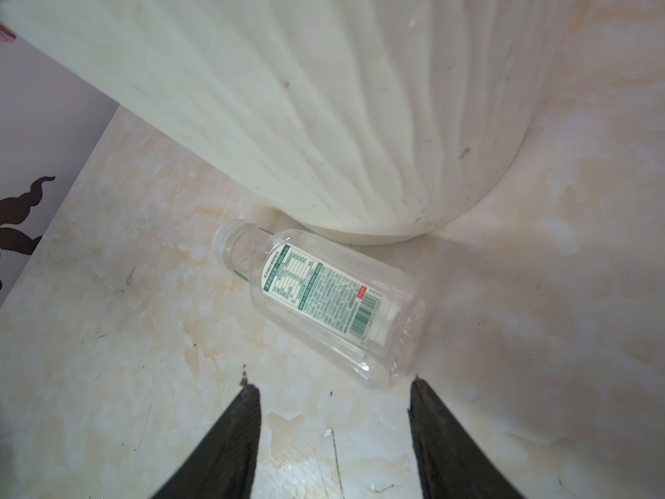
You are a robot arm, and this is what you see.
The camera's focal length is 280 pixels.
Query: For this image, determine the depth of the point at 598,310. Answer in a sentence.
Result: Judging by eye, the point at 598,310 is 14.7 cm from the camera.
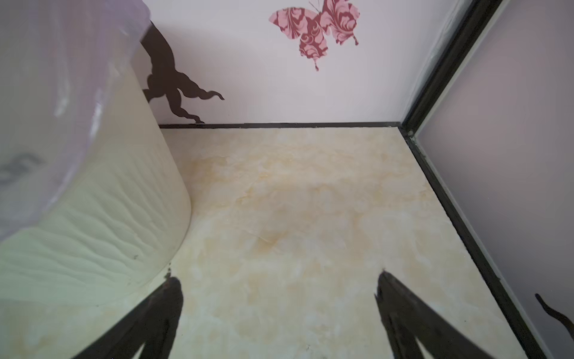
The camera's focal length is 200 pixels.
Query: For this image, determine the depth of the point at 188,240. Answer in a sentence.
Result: Judging by eye, the point at 188,240 is 32.7 cm from the camera.
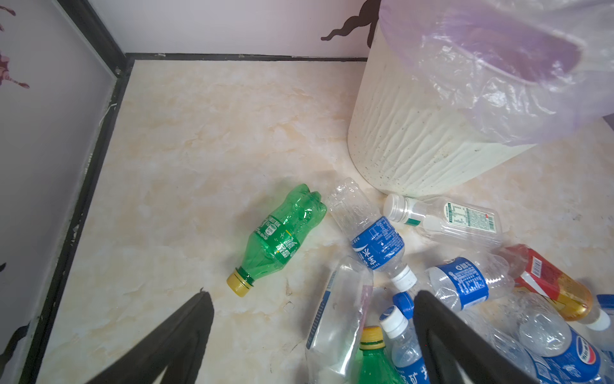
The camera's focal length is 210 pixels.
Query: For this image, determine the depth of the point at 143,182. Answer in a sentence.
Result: Judging by eye, the point at 143,182 is 34.5 cm from the camera.
